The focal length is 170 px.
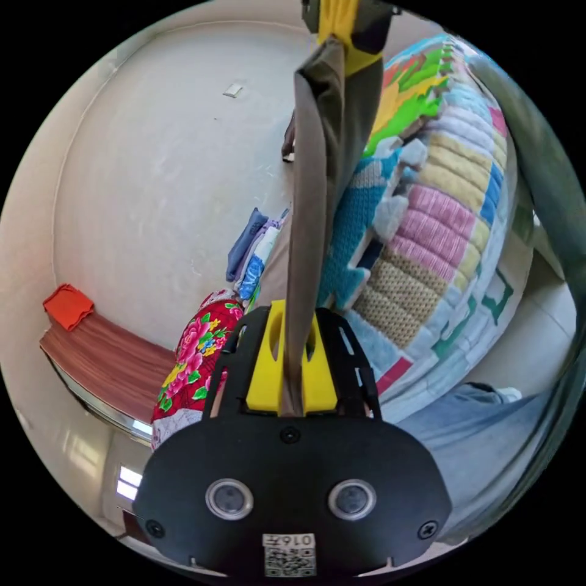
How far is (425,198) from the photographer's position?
13.0 cm

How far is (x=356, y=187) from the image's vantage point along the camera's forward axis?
193mm

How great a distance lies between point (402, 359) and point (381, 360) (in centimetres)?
2.4

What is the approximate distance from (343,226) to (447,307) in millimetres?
157

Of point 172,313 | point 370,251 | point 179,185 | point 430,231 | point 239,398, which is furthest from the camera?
point 172,313

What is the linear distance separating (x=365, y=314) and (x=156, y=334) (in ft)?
6.276

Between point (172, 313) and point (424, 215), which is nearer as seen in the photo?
point (424, 215)

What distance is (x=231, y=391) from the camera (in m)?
0.063

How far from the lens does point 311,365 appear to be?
0.249 ft

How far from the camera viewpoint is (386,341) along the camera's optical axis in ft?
0.547

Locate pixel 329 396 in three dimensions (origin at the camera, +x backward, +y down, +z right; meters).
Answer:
(-0.063, 0.040, 0.014)

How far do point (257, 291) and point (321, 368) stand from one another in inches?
31.43

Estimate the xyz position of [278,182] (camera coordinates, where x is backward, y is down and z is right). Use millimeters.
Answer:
(-1009, -784, -114)

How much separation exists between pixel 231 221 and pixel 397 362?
1.241 metres

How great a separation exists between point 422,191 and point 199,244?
1.318m

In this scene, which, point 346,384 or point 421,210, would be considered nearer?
point 346,384

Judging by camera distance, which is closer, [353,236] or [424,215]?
[424,215]

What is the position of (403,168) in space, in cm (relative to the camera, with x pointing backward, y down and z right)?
(-13.1, -14.1, 11.8)

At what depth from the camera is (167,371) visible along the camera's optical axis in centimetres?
127.5

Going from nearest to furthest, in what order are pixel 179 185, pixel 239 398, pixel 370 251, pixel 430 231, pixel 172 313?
pixel 239 398 → pixel 430 231 → pixel 370 251 → pixel 179 185 → pixel 172 313

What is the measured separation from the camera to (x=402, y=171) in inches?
5.24

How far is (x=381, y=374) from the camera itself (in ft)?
0.559

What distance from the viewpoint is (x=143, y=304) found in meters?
1.201
